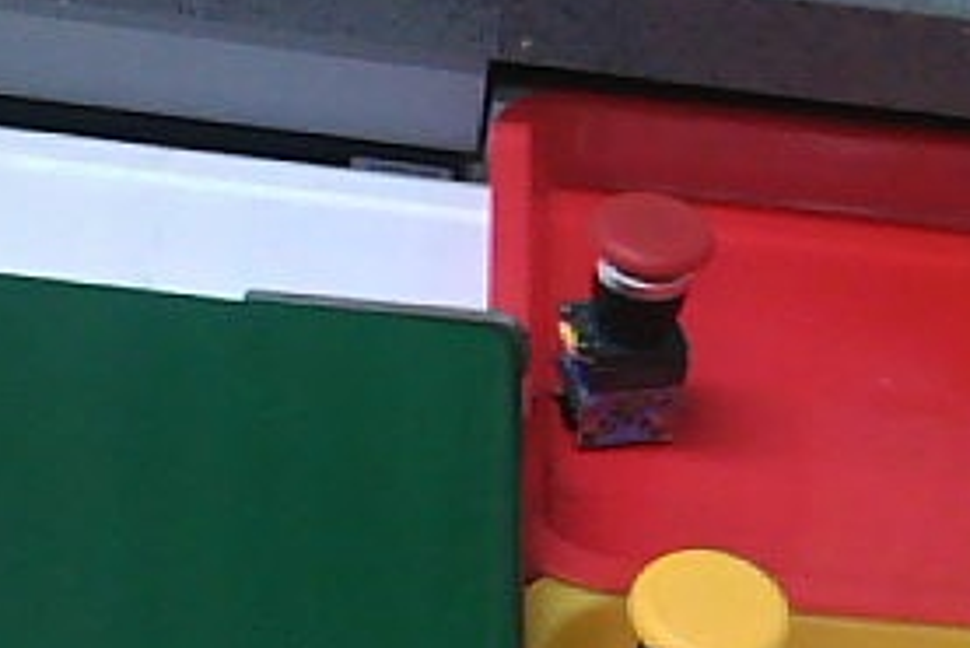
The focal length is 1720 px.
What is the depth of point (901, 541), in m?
0.525
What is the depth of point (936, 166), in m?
0.627
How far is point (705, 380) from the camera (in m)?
0.571
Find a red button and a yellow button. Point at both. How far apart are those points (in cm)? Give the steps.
Red button: pixel (653, 236), depth ≈ 50.0 cm
Yellow button: pixel (705, 607), depth ≈ 39.6 cm
Offset in the image plane ≈ 10.0 cm
Depth offset = 50.0 - 39.6 = 10.4 cm
Total distance = √(offset in the image plane² + depth offset²) = √(10.0² + 10.4²) = 14.4 cm
